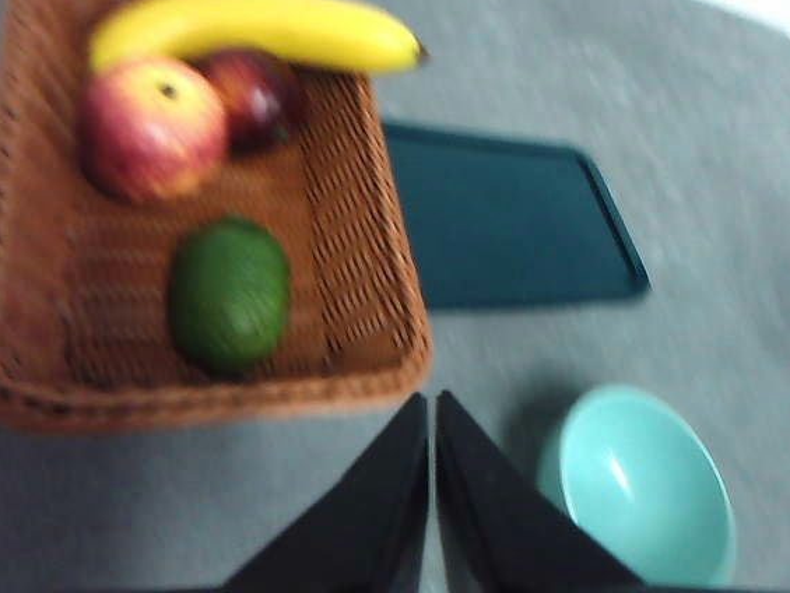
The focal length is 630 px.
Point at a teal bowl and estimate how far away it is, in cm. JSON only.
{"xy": [628, 470], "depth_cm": 40.8}
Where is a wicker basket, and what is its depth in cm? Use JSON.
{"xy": [76, 351], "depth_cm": 29.7}
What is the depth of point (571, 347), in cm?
46.0
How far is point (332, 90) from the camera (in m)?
0.414
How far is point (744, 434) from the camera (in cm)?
50.2
